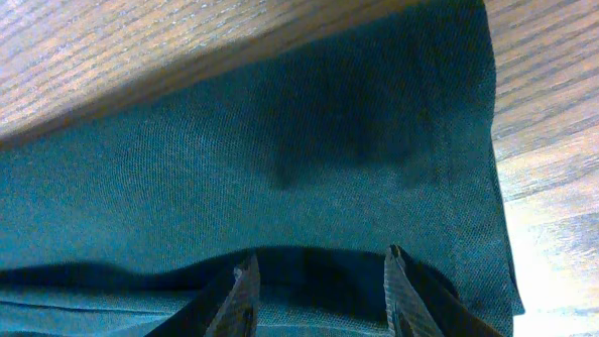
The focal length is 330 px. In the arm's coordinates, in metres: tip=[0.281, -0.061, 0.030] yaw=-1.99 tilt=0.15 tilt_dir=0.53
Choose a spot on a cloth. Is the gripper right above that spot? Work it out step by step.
Cloth: at (319, 150)
Spot straight below the gripper: (331, 208)
Offset right in the image ≈ -0.006 m
Offset up in the image ≈ 0.025 m
Image right, in the arm's axes = (cos(yaw), sin(yaw)) = (cos(-1.99), sin(-1.99)) = (-0.407, -0.913)
Image up, in the arm's axes = (-sin(yaw), cos(yaw)) = (0.913, -0.407)
Move = offset right · image right + offset up · image up = -0.006 · (-0.407, -0.913) + 0.025 · (0.913, -0.407) = (0.025, -0.005) m
New position = tip + move = (0.281, -0.061) + (0.025, -0.005) = (0.306, -0.066) m
Distance to move = √(0.025² + (-0.005)²) = 0.025 m
Lined up (within 0.02 m)? 0.025 ≥ 0.02, so no
